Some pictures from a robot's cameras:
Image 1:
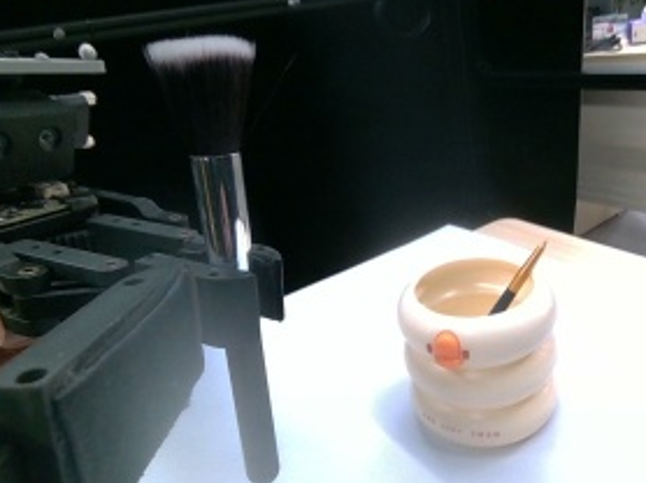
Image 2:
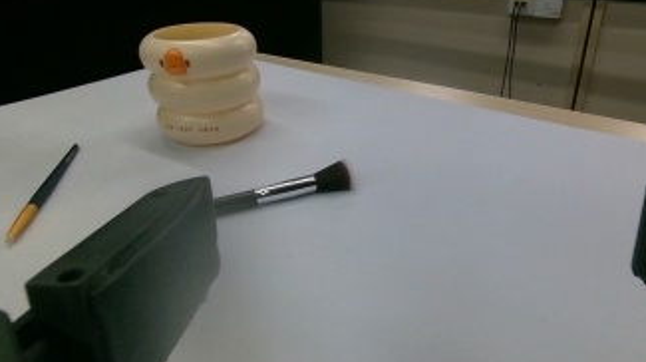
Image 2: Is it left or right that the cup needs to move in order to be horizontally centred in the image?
right
